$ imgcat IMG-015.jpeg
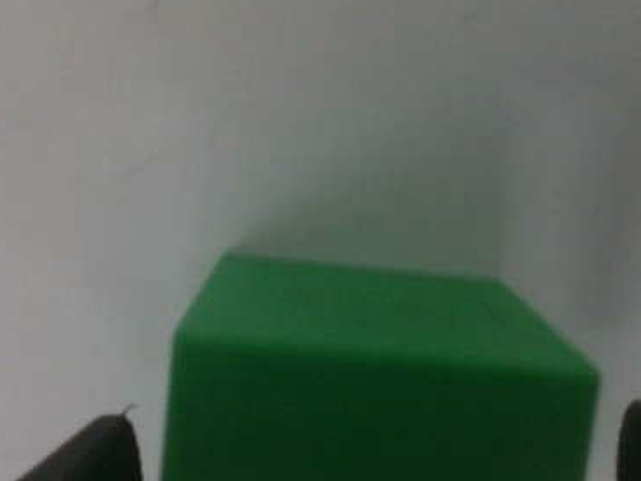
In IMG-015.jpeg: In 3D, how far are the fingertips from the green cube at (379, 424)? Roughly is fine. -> 2 centimetres
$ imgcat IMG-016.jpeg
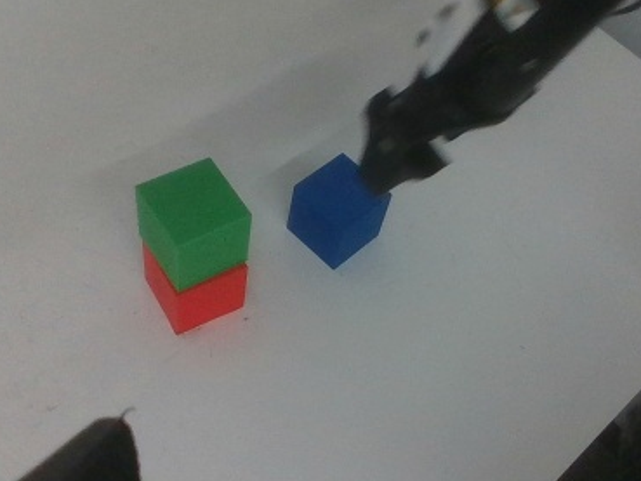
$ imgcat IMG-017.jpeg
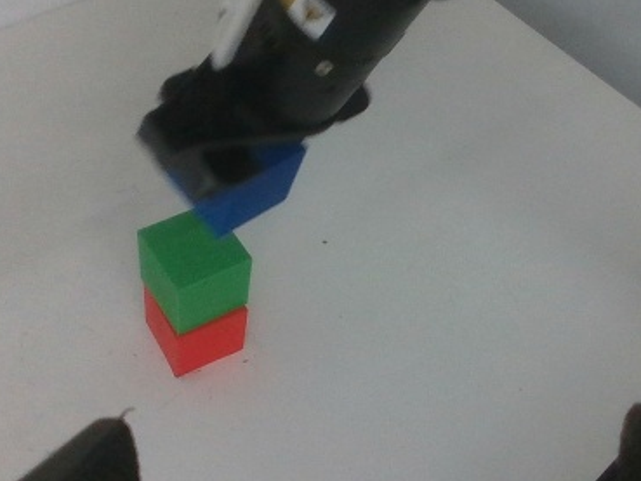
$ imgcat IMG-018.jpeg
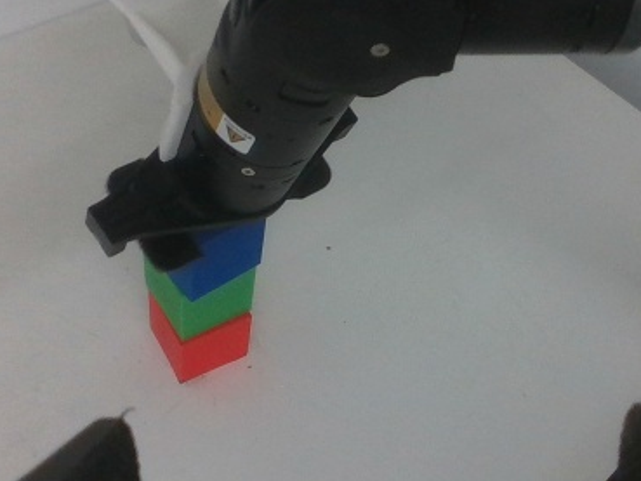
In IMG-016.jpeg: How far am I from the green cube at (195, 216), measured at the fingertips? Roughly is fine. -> 35 centimetres
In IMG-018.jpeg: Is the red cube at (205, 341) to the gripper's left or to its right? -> left
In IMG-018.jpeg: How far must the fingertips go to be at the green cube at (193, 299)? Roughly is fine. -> 34 centimetres
